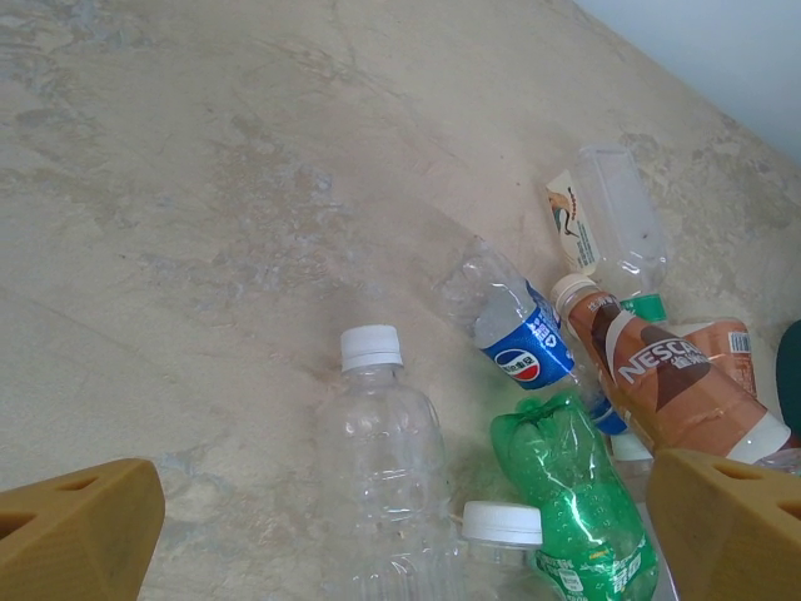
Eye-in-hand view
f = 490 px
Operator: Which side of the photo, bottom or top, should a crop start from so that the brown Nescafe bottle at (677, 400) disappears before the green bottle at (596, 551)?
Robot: Top.
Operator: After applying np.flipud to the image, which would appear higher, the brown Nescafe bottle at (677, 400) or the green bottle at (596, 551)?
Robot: The green bottle.
